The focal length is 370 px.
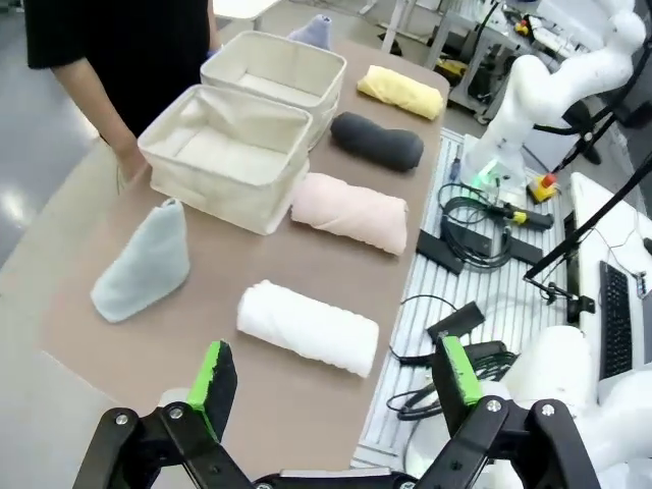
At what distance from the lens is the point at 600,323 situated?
801mm

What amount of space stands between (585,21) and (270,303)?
8.489 ft

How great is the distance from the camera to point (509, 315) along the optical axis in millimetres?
856

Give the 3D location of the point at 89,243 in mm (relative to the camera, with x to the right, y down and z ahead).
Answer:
(-451, -7, 609)

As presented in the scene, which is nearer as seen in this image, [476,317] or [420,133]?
[476,317]

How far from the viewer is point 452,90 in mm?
2336

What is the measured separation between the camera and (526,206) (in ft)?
3.393

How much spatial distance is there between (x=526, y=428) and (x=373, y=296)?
572 millimetres

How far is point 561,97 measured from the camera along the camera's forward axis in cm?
73.0

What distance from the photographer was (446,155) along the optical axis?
42.63 inches

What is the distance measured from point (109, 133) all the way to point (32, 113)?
210.6 centimetres

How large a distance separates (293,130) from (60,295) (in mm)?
558

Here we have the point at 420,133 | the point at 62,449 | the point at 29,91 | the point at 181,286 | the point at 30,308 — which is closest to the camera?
the point at 181,286

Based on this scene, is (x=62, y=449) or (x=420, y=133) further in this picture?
(x=62, y=449)

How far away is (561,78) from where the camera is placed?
2.370 ft

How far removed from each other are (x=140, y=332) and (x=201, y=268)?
0.158 m

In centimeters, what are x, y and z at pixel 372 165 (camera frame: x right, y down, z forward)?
(10.9, -18.6, 81.7)

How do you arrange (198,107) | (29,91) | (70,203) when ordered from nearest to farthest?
1. (198,107)
2. (70,203)
3. (29,91)

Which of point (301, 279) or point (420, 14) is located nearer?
point (301, 279)

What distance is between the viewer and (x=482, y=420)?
87 millimetres

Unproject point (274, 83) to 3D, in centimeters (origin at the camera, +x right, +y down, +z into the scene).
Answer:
(-13.1, -43.5, 90.4)

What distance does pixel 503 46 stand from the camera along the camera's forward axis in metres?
2.304

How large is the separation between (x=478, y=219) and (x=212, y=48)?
2.861 feet
